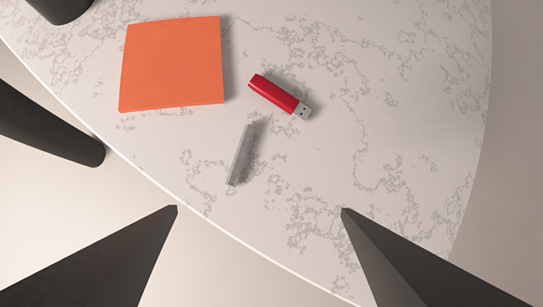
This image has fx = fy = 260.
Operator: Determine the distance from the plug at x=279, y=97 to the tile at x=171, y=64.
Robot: approx. 0.090 m
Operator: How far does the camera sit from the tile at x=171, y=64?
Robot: approx. 0.192 m
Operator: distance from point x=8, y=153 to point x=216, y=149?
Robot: approx. 1.046 m
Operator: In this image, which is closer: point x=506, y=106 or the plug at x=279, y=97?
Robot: the plug at x=279, y=97
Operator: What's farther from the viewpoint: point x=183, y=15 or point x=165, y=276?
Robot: point x=165, y=276
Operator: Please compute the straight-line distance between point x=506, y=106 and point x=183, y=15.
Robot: approx. 1.866 m
